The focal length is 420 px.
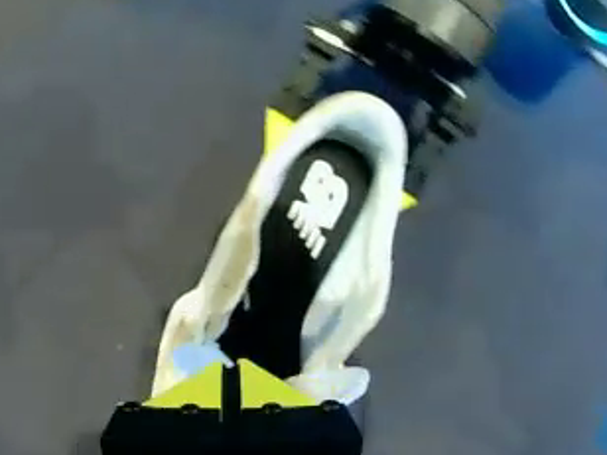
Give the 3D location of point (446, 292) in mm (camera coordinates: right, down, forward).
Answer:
(120, 54, 331)

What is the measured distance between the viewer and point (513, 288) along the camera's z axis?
342mm

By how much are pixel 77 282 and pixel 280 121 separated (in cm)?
19.4

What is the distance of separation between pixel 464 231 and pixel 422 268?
52 mm

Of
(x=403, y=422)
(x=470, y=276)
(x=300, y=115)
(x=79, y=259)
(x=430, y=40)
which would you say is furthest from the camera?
(x=470, y=276)

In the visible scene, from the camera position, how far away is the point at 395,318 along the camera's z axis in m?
0.320

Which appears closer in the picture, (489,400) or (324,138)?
(324,138)

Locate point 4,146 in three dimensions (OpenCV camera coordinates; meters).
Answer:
(-0.254, -0.068, 0.286)

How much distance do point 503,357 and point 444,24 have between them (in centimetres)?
28.6

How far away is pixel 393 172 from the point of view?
0.236 meters

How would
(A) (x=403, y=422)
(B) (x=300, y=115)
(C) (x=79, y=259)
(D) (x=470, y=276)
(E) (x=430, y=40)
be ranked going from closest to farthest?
(E) (x=430, y=40)
(B) (x=300, y=115)
(C) (x=79, y=259)
(A) (x=403, y=422)
(D) (x=470, y=276)

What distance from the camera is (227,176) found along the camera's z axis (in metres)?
0.315

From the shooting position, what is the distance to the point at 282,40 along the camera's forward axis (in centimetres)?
34.2

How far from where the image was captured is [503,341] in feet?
1.094

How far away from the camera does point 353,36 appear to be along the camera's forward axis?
9.98 inches

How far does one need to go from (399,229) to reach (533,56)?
273mm

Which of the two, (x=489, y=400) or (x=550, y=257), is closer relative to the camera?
(x=489, y=400)

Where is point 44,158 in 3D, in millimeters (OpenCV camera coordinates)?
(-211, -56, 292)

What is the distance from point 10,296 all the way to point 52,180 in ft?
0.338

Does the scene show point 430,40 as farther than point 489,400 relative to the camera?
No

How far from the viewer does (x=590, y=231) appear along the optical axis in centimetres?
36.8

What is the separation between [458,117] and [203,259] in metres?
0.205

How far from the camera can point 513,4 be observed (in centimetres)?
40.1
